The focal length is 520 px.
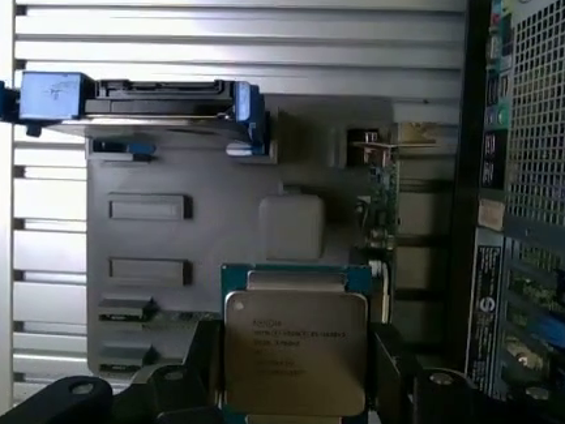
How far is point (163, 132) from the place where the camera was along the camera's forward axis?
0.26 m

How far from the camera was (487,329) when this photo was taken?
1.160 ft

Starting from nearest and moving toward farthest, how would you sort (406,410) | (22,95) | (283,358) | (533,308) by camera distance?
(406,410) < (283,358) < (22,95) < (533,308)

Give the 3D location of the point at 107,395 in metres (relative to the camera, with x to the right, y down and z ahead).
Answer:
(-0.033, 0.035, 0.096)

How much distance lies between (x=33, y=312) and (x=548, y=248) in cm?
34.2

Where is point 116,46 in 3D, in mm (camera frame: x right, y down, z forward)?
(-119, -119, 359)

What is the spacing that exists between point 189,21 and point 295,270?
26.9cm

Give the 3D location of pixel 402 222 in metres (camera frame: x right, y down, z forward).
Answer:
(0.085, 0.007, 0.372)

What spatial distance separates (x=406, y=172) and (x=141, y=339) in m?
0.22

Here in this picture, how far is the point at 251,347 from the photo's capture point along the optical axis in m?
0.14

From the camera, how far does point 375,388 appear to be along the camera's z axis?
0.450ft

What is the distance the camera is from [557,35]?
0.25 m

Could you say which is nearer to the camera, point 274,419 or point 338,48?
point 274,419

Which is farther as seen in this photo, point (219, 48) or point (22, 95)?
point (219, 48)

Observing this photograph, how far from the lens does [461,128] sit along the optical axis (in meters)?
0.34

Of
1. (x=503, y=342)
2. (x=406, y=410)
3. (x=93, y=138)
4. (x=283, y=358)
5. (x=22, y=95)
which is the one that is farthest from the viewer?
(x=503, y=342)

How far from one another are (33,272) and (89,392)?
31.8cm

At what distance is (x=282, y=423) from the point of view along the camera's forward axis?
13.8 cm

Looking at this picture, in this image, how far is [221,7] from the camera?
0.35m

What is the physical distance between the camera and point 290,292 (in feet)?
0.45

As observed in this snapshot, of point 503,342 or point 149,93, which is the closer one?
point 149,93

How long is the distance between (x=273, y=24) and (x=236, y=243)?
15.6cm

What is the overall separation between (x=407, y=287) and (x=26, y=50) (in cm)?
32.6
